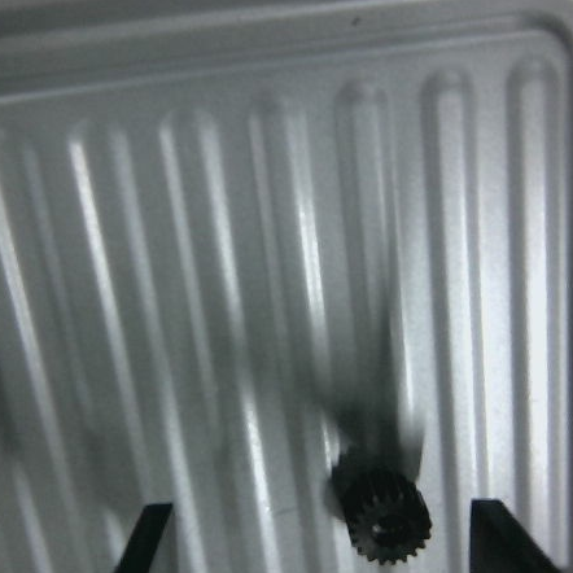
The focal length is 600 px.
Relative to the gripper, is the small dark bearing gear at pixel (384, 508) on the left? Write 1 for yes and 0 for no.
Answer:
0
